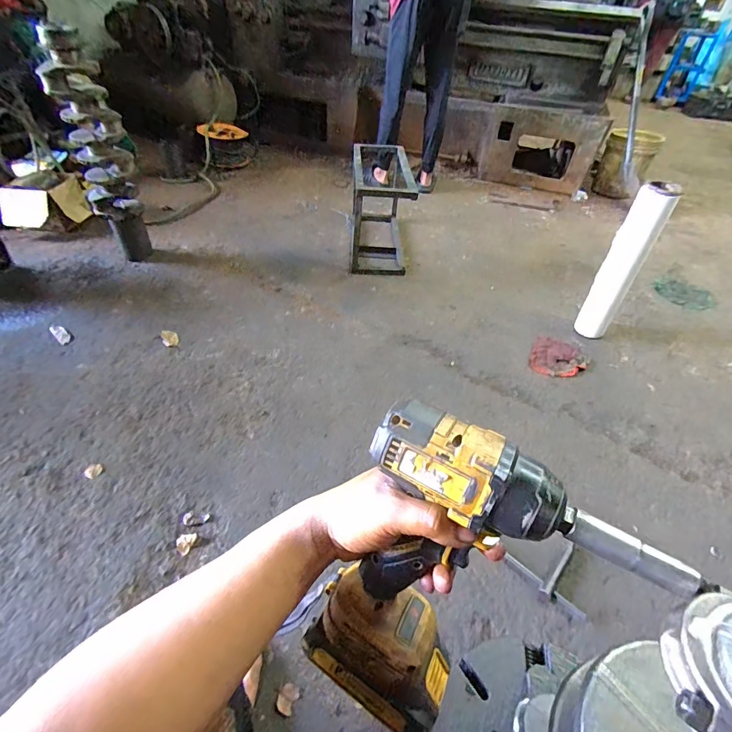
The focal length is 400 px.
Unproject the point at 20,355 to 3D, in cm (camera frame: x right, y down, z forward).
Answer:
(-102.8, -3.1, 119.4)

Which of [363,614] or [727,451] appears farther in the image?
[727,451]

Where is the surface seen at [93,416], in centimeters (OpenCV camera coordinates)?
(-71.6, 13.3, 105.4)

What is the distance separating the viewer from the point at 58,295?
1435mm

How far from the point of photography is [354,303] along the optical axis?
5.115 feet

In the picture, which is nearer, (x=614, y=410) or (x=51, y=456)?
(x=51, y=456)

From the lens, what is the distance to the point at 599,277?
134.6 centimetres

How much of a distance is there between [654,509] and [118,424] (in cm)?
137.8

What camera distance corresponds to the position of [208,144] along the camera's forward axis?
2.47 metres

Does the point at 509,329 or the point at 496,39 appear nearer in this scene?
the point at 509,329

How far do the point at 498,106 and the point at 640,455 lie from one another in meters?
2.12

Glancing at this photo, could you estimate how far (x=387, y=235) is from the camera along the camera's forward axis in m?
2.02

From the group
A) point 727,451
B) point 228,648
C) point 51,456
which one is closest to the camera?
point 228,648

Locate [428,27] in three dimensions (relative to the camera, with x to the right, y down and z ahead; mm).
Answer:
(290, -1560, 1846)

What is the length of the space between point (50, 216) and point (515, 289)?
200.6cm

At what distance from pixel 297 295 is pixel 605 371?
1.13m

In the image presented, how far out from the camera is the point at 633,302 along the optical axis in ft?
5.41

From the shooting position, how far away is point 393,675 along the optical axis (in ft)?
0.98

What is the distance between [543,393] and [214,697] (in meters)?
1.20

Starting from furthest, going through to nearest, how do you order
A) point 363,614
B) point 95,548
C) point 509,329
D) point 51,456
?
point 509,329
point 51,456
point 95,548
point 363,614

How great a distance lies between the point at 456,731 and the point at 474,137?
2.81m

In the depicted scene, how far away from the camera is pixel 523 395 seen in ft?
4.09

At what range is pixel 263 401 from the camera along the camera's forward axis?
3.805ft
